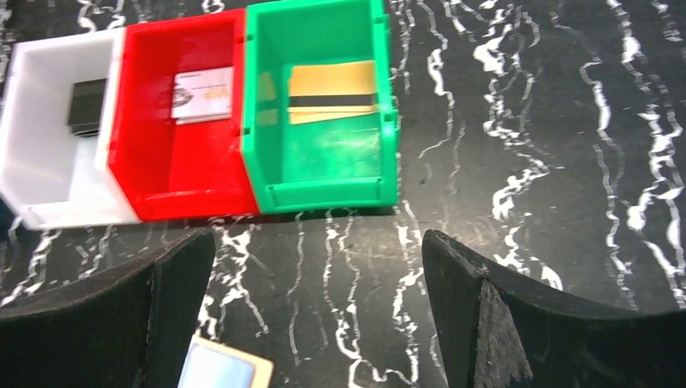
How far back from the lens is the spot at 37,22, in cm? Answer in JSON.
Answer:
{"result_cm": 47.4}
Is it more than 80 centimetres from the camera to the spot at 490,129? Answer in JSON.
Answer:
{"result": false}
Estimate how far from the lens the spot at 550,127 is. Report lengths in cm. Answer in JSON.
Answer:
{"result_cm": 34.7}
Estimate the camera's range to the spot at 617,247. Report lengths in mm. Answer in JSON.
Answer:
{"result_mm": 315}
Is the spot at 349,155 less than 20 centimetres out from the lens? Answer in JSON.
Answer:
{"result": false}
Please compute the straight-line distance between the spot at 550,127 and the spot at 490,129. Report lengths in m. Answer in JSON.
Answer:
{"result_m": 0.053}
